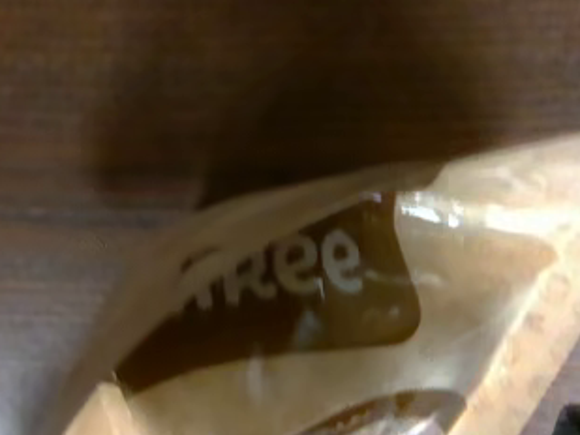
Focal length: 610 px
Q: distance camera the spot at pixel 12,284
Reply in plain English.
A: Maybe 138 millimeters.
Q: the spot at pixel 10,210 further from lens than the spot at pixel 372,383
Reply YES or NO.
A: YES
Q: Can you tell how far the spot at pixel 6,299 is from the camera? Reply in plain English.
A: Around 139 millimeters.
